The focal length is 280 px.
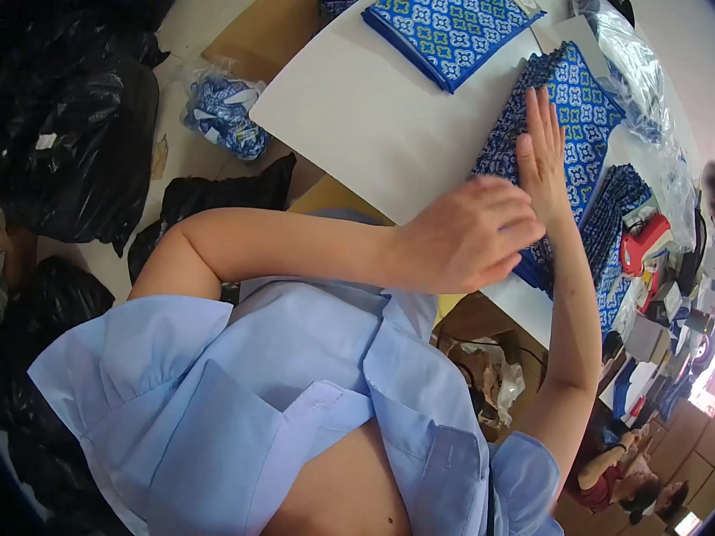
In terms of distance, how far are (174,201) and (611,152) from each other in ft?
3.87

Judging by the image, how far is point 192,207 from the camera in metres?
0.75

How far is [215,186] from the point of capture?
0.76 meters

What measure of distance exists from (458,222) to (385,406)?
0.14 metres

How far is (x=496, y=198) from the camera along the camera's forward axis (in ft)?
0.63

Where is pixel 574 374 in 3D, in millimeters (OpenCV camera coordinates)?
(241, 123, 221)

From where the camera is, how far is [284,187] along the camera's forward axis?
801 millimetres

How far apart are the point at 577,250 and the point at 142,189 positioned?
1404mm

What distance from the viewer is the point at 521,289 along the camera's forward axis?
361 millimetres

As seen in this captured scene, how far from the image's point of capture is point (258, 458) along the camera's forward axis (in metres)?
0.09

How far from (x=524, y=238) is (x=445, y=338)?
63.6 cm

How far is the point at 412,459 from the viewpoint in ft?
0.45

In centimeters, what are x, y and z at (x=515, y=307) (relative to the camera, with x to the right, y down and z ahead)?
(23.9, 6.3, 36.8)

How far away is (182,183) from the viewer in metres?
0.75

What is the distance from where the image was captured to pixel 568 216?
0.23 m

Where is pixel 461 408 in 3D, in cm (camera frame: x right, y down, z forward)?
(8.3, 11.7, 19.3)

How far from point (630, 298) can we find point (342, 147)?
72.2cm
